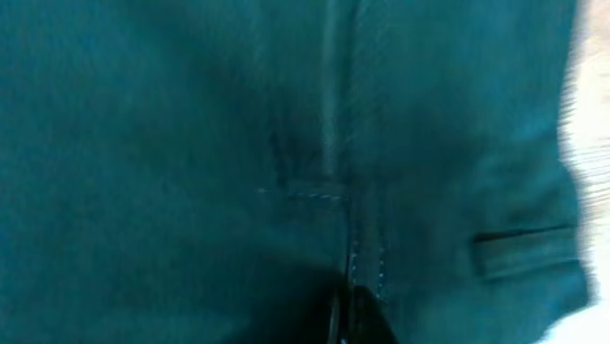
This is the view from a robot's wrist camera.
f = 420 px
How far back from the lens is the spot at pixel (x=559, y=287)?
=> about 190 mm
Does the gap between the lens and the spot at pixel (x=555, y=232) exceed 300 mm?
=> no
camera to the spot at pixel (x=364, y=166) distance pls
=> about 141 mm
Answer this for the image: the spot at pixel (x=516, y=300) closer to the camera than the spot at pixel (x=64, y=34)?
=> no
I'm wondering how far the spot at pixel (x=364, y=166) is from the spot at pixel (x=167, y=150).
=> about 63 mm
